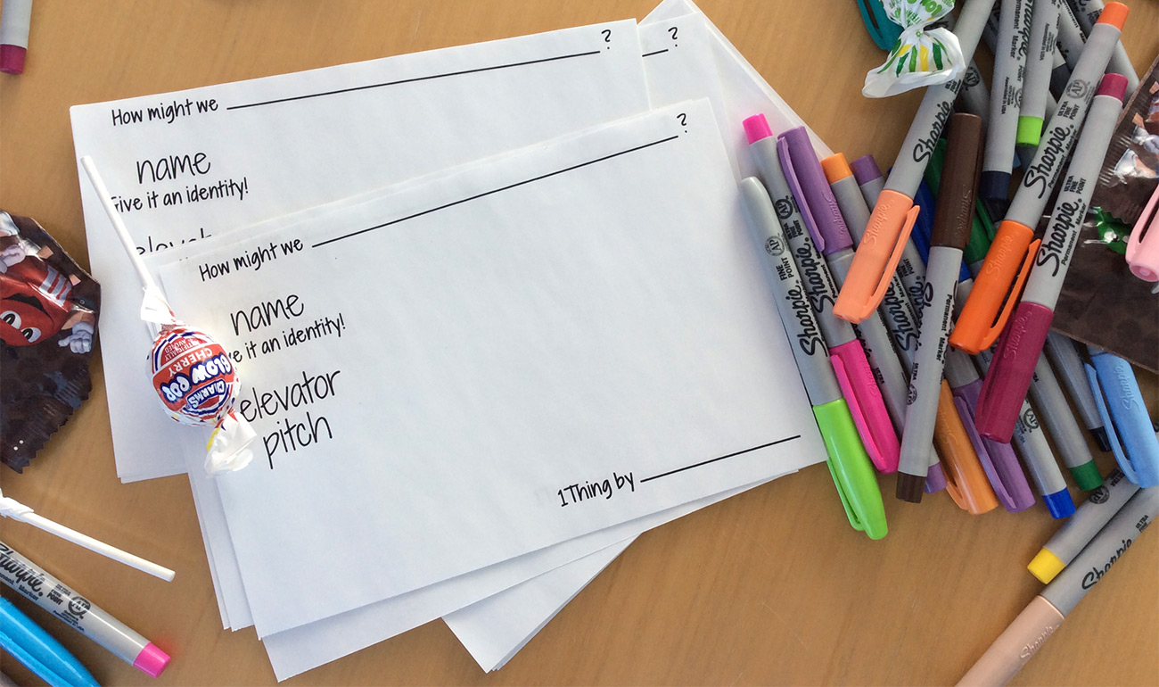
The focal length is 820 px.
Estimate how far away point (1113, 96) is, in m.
0.286
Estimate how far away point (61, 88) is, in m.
0.301
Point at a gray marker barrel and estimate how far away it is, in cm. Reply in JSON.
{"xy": [930, 360], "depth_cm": 28.6}
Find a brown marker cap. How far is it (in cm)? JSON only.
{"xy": [958, 182], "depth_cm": 28.3}
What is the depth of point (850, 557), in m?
0.305
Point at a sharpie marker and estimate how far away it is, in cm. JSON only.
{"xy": [939, 298], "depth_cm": 28.5}
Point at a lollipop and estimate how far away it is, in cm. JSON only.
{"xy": [186, 362], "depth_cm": 27.3}
